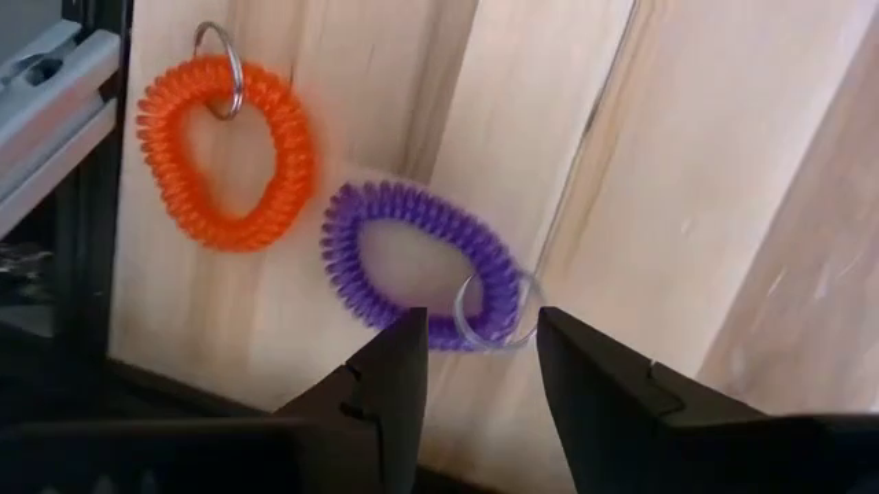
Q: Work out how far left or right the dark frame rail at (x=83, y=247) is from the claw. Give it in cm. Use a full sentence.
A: Taken left-right from the claw, the dark frame rail at (x=83, y=247) is located 13.1 centimeters left.
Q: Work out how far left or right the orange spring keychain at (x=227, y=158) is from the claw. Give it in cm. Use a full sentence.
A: Taken left-right from the claw, the orange spring keychain at (x=227, y=158) is located 7.6 centimeters left.
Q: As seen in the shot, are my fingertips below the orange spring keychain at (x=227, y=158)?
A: Yes.
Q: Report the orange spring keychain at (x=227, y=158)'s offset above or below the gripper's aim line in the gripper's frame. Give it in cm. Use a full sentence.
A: The TCP, moving up or down in the gripper's frame to center on the orange spring keychain at (x=227, y=158), needs to go 3.4 centimeters up.
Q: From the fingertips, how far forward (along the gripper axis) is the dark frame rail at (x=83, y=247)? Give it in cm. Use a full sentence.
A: Along where the gripper points, the separation between its tips and the dark frame rail at (x=83, y=247) is 4.2 centimeters.
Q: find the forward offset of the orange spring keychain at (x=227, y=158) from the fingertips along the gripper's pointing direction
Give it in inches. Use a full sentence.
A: The remaining forward travel before the fingers are even with the orange spring keychain at (x=227, y=158) is 1.5 inches.
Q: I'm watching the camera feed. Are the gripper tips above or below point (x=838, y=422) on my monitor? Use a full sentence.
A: The gripper tips appear above point (x=838, y=422) in the frame.
